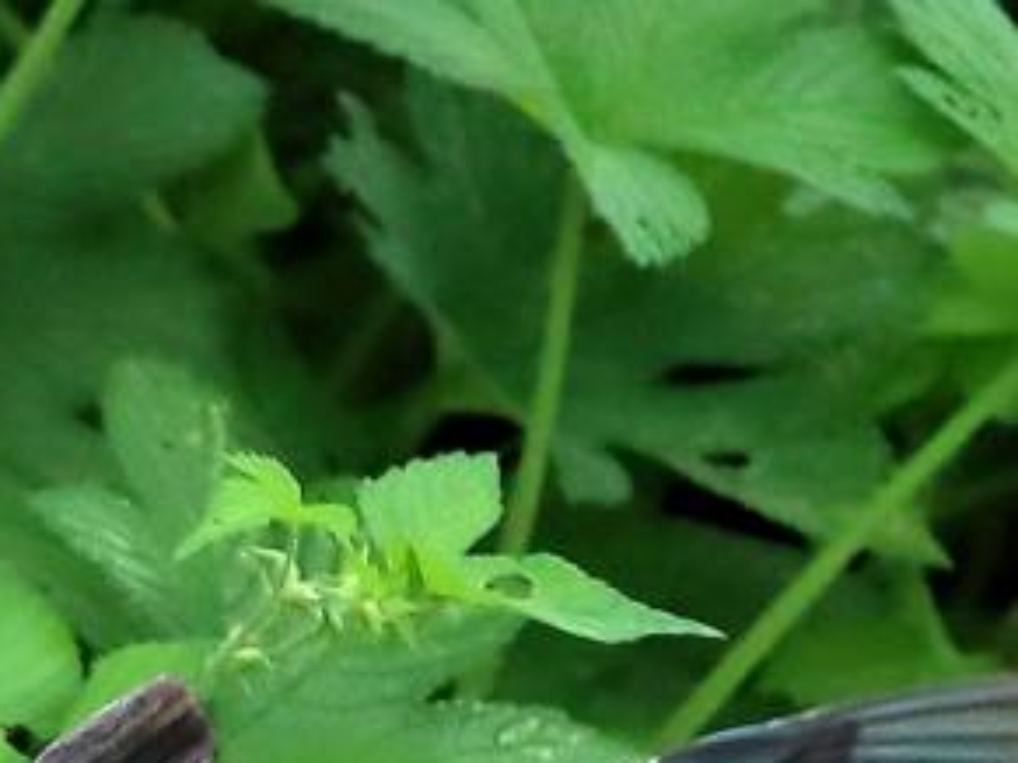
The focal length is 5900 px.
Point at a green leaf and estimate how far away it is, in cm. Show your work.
Pixel: (652, 341)
Edge pixels: (330, 159), (883, 439)
Apparent span = √((883 - 330)² + (439 - 159)²) = 620 px
Actual span ≈ 9.2 cm
Depth = focal length · actual span / apparent span = 5900 · 9.2 / 620 = 87.5 cm
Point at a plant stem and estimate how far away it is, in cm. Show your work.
Pixel: (547, 369)
Edge pixels: (512, 554), (575, 173)
Apparent span = √((575 - 512)² + (554 - 173)²) = 386 px
Actual span ≈ 5.4 cm
Depth = focal length · actual span / apparent span = 5900 · 5.4 / 386 = 82.5 cm
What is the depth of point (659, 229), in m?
0.793
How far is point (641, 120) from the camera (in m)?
0.808
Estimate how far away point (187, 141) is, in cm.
87.4
